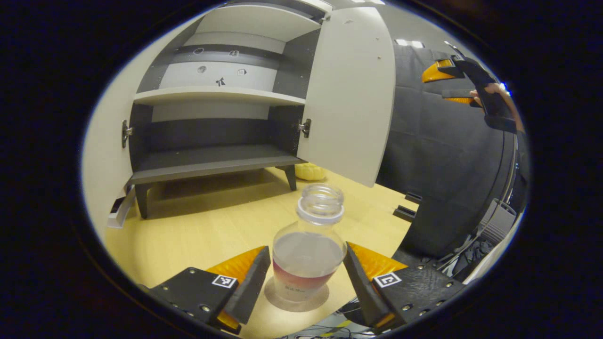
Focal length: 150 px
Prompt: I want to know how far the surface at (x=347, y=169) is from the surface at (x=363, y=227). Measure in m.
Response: 0.185 meters

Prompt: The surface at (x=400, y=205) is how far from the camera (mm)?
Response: Estimated at 443 millimeters.

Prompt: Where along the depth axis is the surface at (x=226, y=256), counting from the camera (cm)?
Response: I'd estimate 20.8 centimeters.

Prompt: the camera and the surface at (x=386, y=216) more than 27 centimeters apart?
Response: Yes

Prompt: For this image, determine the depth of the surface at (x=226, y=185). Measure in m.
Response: The camera is 0.461 meters from the surface at (x=226, y=185).

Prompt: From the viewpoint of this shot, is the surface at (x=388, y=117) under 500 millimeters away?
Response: Yes

